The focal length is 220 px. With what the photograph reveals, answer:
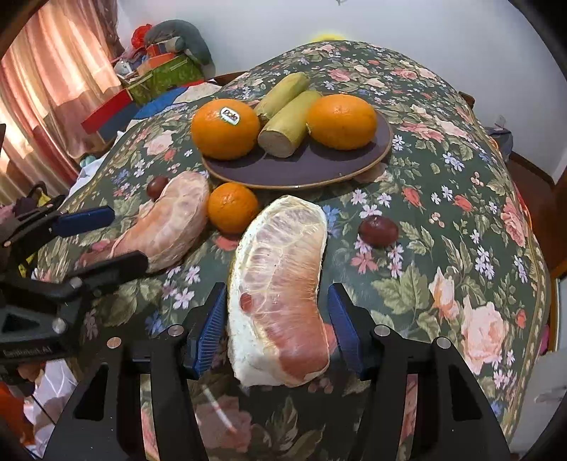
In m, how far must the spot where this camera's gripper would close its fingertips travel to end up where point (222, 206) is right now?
0.067

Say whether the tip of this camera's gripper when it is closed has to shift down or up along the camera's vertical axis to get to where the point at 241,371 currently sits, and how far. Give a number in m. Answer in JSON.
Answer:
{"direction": "down", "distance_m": 0.029}

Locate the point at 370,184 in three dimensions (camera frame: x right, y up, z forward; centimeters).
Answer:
(7.4, 4.0, 15.9)

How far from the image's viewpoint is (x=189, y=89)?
2.658ft

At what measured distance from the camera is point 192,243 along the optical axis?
0.145m

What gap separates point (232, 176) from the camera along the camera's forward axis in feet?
0.575

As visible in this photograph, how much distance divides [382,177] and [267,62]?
1.861 feet

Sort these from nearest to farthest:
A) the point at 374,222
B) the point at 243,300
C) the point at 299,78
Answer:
the point at 243,300 → the point at 374,222 → the point at 299,78

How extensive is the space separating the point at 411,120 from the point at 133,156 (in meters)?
0.376

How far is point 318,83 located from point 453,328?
0.388m

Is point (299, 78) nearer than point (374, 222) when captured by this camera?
No

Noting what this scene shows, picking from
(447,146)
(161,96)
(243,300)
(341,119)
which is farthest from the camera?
(161,96)

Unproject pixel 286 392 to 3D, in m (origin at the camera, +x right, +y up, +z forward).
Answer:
(0.005, -0.081, 0.092)

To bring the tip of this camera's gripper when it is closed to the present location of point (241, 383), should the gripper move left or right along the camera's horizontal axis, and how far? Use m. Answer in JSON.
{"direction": "left", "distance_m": 0.018}

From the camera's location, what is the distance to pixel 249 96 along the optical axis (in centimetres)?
33.5

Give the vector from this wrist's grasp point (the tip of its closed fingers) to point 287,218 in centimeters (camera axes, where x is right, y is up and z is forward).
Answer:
(0.6, 4.7, 0.2)

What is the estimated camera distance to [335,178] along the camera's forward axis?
14.6 cm

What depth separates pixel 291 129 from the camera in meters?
0.171

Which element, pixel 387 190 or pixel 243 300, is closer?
pixel 243 300

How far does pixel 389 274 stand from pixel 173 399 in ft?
0.415

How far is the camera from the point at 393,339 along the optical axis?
0.067 metres

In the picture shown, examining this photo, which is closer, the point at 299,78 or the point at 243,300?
the point at 243,300

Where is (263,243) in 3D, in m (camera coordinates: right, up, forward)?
(-0.008, -0.005, 0.122)

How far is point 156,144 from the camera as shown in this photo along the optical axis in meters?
0.248

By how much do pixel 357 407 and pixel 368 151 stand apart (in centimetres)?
18.6

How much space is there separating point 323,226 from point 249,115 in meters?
0.120

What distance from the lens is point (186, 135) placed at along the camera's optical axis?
0.245m
